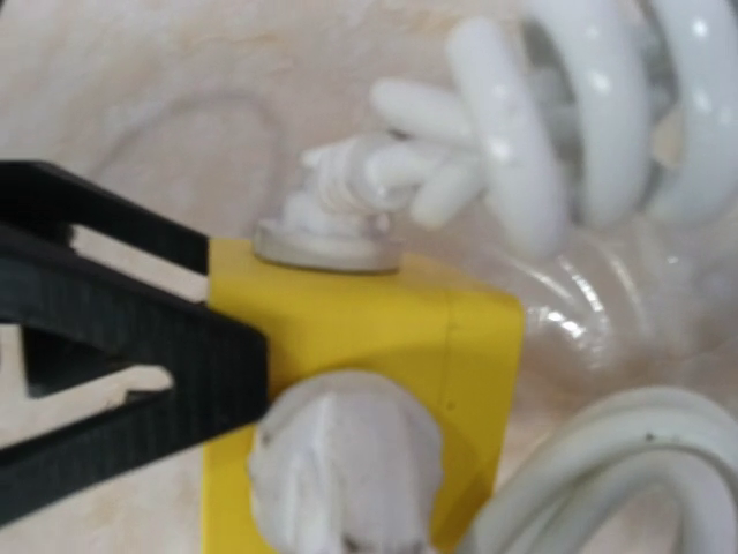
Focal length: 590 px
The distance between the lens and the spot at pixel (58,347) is 0.151 meters.
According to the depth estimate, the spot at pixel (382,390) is 0.091 meters from the camera.
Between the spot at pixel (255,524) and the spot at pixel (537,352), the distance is 0.113 meters.
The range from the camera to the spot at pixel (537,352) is 0.181 meters.
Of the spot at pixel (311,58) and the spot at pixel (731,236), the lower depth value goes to the spot at pixel (731,236).
